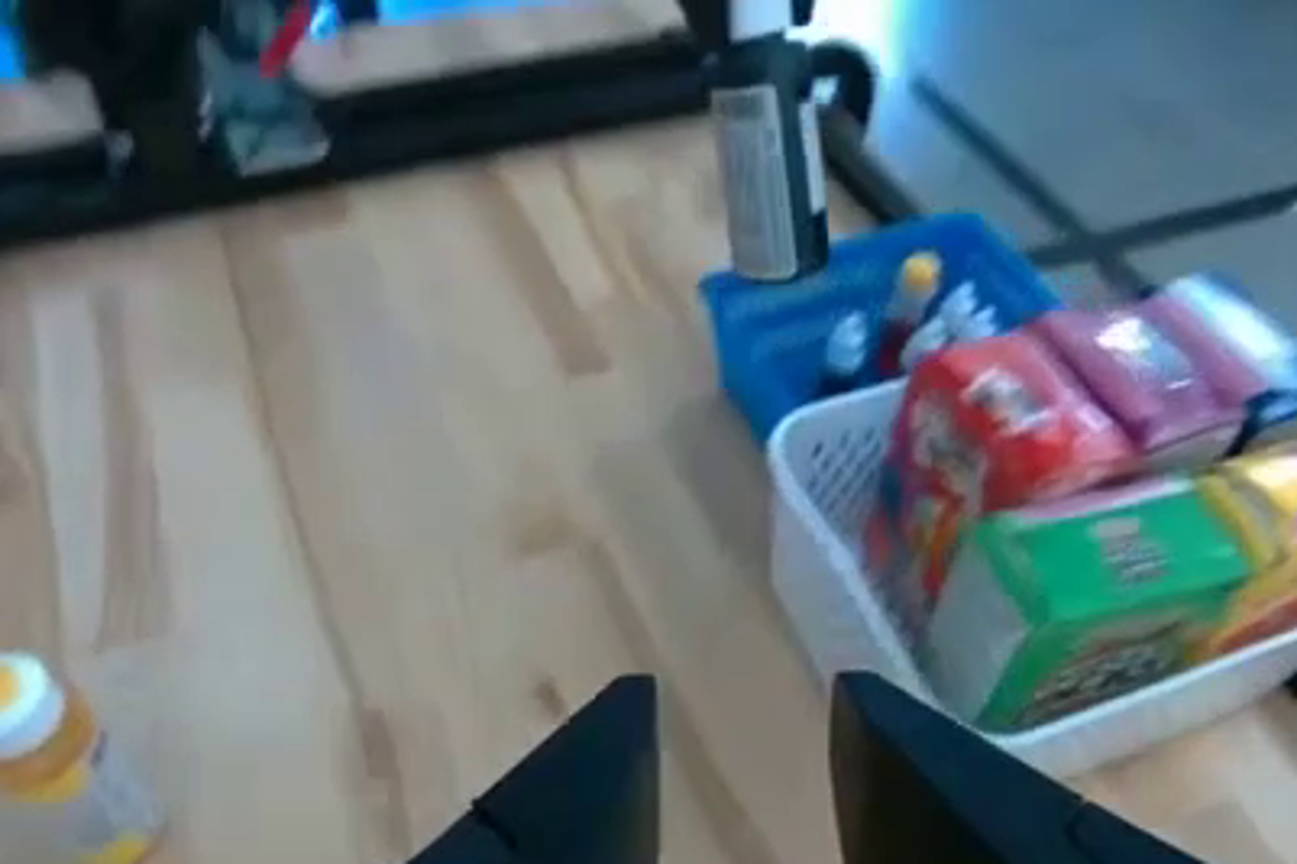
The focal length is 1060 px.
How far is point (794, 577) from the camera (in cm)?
40.1
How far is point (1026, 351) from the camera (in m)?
0.355
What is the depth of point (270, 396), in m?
0.506
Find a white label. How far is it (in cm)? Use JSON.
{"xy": [748, 105], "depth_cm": 33.9}
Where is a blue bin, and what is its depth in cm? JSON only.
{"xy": [771, 318], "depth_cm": 50.3}
